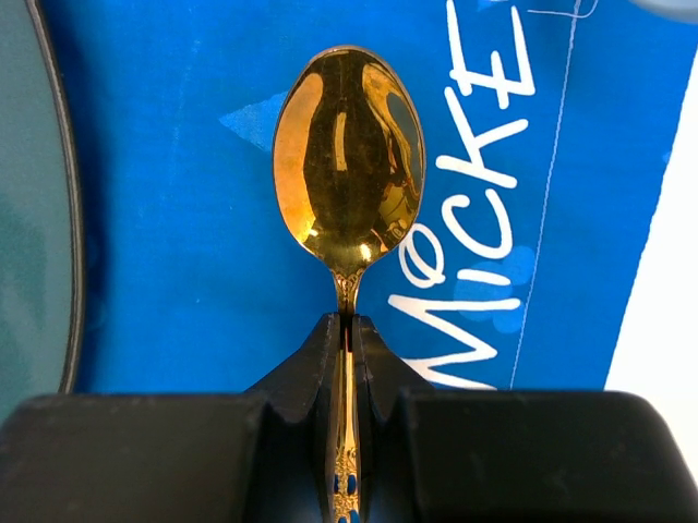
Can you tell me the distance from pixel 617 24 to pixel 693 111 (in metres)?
0.045

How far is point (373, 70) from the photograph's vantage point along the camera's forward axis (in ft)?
0.368

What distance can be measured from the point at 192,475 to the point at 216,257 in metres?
0.124

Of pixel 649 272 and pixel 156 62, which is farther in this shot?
pixel 649 272

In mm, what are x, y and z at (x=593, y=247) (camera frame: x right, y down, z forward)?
(96, -5, 165)

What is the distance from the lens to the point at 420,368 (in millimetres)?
171

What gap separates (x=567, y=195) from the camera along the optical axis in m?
0.158

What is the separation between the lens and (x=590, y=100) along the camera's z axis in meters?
0.148

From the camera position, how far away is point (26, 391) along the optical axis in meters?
0.137

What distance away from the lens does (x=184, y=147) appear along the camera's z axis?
13.7cm

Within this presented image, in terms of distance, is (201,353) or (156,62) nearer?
(156,62)

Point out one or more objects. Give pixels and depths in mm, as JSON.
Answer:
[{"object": "spoon bowl", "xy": [349, 163], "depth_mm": 117}]

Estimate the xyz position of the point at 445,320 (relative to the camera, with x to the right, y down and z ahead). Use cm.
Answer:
(3.9, 2.4, 16.6)

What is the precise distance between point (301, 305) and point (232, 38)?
90mm

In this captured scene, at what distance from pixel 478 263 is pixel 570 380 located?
0.072m

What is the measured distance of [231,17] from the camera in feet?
0.420

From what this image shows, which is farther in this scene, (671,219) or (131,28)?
(671,219)

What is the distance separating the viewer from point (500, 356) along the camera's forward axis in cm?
17.4
